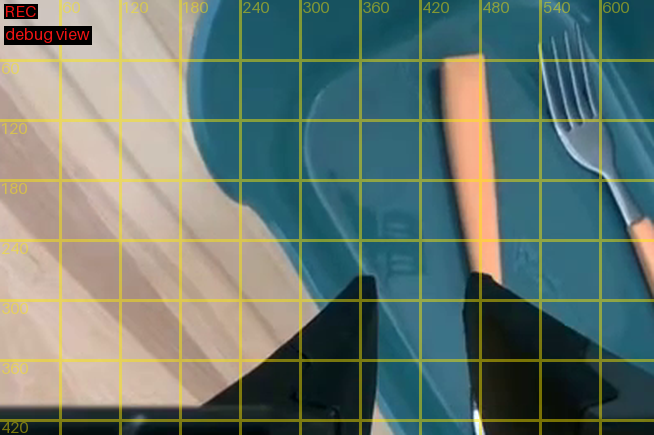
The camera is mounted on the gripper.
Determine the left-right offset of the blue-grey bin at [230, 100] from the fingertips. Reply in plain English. About 4.5 cm left.
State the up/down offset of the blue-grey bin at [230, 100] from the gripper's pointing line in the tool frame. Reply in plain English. 3.4 cm up in the wrist view.
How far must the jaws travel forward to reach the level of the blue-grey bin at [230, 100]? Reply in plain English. 3.3 cm from the fingertips.
